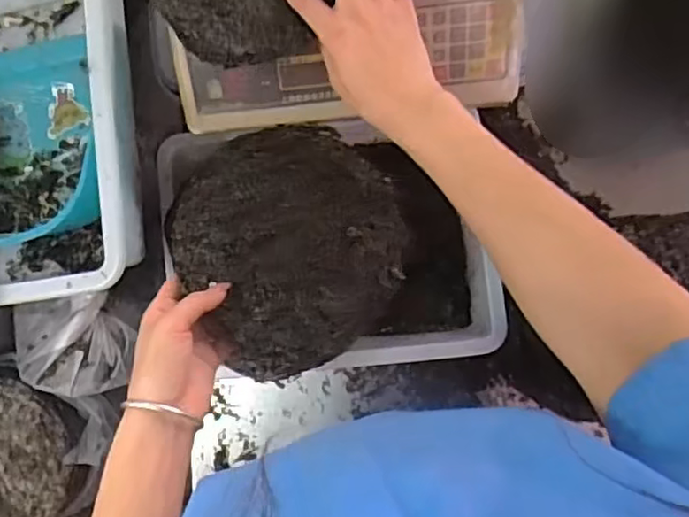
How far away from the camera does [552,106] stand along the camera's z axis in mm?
832

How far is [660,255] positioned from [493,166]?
24.2 centimetres

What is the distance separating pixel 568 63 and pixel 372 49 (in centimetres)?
39.5

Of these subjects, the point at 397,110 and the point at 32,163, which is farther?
the point at 32,163

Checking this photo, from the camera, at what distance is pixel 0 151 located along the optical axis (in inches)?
26.19

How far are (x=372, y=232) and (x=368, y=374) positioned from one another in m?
0.30

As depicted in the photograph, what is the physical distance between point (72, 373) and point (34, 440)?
11.1 centimetres

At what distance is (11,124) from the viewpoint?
0.66m

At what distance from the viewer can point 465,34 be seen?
607 mm

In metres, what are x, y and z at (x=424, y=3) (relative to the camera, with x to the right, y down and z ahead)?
(0.072, -0.231, 0.598)

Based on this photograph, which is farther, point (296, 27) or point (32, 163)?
point (32, 163)

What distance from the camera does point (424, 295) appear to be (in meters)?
0.77

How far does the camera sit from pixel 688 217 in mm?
618

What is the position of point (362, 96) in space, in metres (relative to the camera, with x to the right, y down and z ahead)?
(0.013, -0.126, 0.510)

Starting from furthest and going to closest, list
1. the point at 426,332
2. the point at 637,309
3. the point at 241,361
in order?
the point at 426,332, the point at 241,361, the point at 637,309

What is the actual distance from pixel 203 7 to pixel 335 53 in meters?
0.12

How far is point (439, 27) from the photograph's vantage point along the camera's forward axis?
1.987ft

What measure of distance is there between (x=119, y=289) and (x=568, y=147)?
1.837 ft

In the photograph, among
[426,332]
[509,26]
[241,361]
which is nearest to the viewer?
[509,26]

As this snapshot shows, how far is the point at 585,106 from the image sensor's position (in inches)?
31.12

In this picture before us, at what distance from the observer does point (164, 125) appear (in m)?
0.73

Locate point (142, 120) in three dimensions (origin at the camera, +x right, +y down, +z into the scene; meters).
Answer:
(-0.231, -0.158, 0.725)

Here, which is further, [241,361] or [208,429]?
[208,429]
